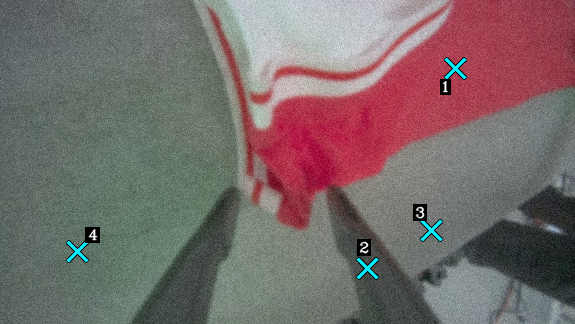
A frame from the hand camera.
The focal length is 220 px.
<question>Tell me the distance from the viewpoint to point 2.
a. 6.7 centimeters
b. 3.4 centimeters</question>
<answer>a</answer>
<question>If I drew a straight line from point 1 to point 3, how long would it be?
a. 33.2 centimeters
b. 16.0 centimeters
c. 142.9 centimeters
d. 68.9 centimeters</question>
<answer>b</answer>
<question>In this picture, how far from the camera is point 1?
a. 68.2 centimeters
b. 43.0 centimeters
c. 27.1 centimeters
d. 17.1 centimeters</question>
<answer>d</answer>
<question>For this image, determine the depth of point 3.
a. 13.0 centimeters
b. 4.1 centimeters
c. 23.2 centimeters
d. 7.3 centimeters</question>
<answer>c</answer>
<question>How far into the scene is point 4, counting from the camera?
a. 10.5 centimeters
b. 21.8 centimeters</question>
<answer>a</answer>
